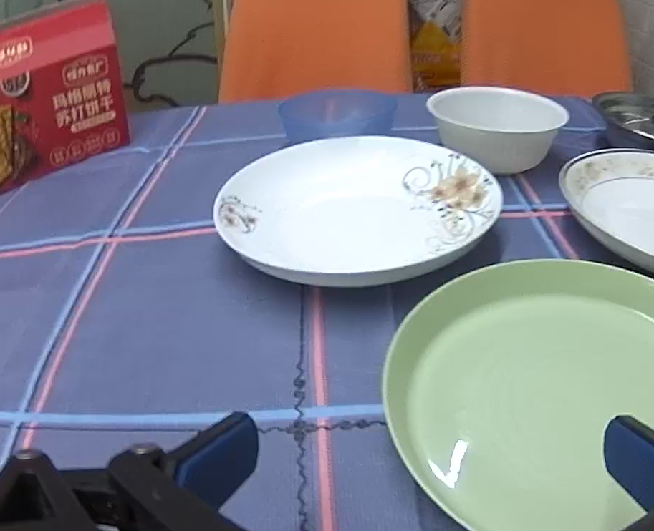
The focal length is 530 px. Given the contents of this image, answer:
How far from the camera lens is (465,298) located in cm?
25.6

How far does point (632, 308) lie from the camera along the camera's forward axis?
9.64 inches

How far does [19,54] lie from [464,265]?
447 millimetres

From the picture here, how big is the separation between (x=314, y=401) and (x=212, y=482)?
0.116m

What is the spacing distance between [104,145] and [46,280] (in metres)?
0.221

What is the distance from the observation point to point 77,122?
0.471 metres

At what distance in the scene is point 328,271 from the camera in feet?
0.829

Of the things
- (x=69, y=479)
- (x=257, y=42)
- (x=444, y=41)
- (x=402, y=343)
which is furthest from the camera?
(x=444, y=41)

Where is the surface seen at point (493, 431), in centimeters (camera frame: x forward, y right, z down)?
(20.2, 6.6, 6.8)

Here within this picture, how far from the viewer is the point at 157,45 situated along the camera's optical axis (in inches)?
55.88

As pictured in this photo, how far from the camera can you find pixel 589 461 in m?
0.183

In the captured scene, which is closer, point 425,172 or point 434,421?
point 434,421

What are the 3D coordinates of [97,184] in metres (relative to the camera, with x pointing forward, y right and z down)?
(0.438, -0.206, -0.071)

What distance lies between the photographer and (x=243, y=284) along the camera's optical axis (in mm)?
302

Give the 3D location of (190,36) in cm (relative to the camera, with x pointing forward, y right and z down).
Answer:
(140.8, -41.6, -65.1)

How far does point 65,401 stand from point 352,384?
143 millimetres

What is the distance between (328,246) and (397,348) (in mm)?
112

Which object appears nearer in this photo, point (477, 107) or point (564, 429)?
point (564, 429)

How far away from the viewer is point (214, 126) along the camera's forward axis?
0.529 meters

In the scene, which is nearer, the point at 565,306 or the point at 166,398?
the point at 166,398

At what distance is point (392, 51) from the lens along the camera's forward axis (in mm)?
893

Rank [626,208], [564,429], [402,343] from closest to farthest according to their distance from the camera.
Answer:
[564,429] < [402,343] < [626,208]

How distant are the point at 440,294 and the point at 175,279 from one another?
0.518 ft
